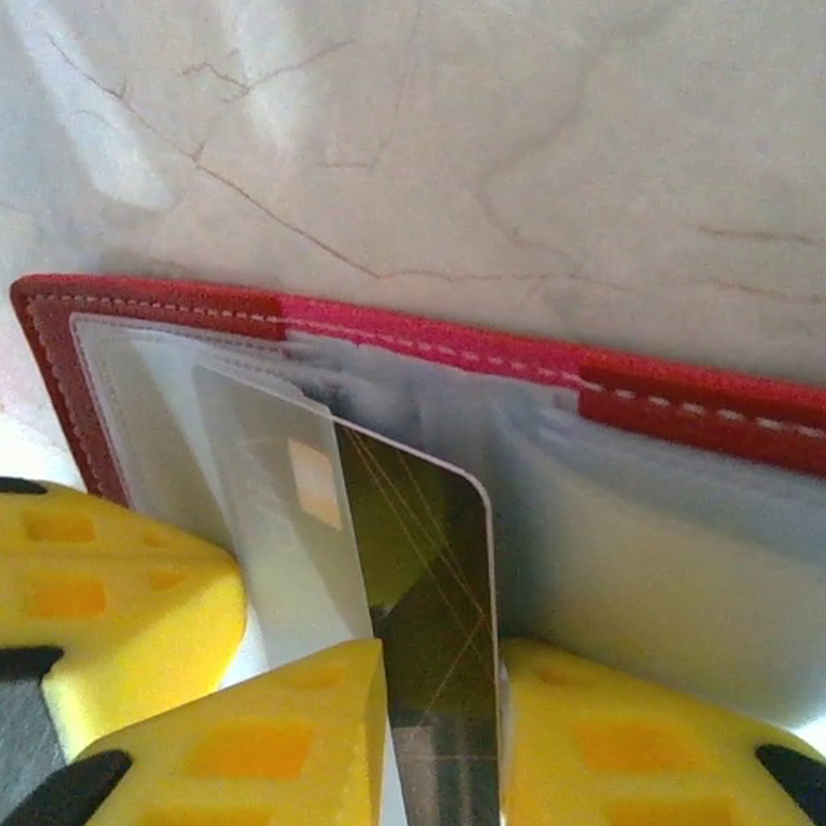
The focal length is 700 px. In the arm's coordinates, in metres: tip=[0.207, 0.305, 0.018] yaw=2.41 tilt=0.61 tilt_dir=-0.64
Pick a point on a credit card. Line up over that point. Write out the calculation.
Credit card: at (430, 568)
Spot straight below the gripper: (439, 675)
Gap right in the picture ≈ 0.001 m
Gap up in the picture ≈ 0.020 m
Picture right, in the arm's axes = (cos(yaw), sin(yaw)) = (cos(2.41), sin(2.41)) = (-0.744, 0.668)
Picture up, in the arm's axes = (-sin(yaw), cos(yaw)) = (-0.668, -0.744)
Move = gap right · picture right + gap up · picture up = 0.001 · (-0.744, 0.668) + 0.020 · (-0.668, -0.744) = (-0.014, -0.014) m
Target = tip + move = (0.207, 0.305) + (-0.014, -0.014) = (0.193, 0.291) m
Length of the move = √((-0.014)² + (-0.014)²) = 0.01980 m
Lined up before moving (within 0.02 m)? 0.01980 < 0.02, so yes
